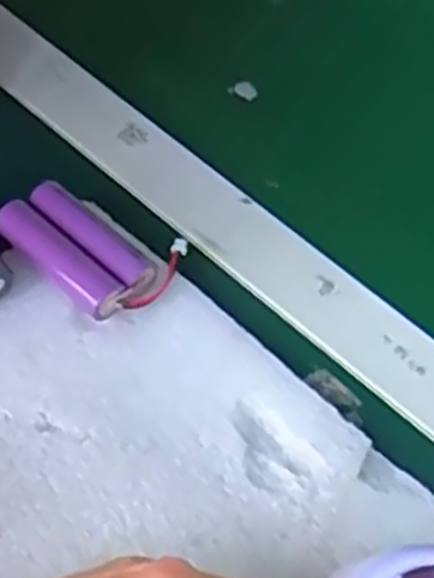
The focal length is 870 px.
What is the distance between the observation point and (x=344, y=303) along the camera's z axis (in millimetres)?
400

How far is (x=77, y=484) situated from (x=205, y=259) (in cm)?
12.2

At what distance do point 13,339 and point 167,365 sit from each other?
6.4 cm

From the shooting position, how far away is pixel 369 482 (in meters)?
0.342

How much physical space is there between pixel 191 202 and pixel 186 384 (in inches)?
3.89

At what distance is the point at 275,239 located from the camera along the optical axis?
0.412 metres

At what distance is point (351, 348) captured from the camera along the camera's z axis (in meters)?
0.391

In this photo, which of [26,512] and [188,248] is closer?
[26,512]

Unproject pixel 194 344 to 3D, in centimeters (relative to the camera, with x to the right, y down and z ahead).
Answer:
(-0.9, 2.3, 36.5)

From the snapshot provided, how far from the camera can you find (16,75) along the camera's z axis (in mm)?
438

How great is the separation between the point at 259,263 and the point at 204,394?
0.258 ft

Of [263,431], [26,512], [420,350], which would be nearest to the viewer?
[26,512]

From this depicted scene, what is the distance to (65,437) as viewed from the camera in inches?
13.09

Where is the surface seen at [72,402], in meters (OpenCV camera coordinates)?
(-0.057, 0.045, 0.339)

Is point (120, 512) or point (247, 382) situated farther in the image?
point (247, 382)

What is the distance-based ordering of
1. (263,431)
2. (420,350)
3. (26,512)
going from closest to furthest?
(26,512), (263,431), (420,350)

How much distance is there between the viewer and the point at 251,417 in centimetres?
35.2

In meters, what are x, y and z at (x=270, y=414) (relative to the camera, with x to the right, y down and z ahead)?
(0.021, 0.051, 0.352)

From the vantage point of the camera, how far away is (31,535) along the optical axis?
0.312 m

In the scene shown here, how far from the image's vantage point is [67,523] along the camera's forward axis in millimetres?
316

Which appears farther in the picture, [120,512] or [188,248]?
[188,248]

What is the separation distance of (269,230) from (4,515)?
18.2 cm

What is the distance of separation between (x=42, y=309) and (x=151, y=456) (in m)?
0.078
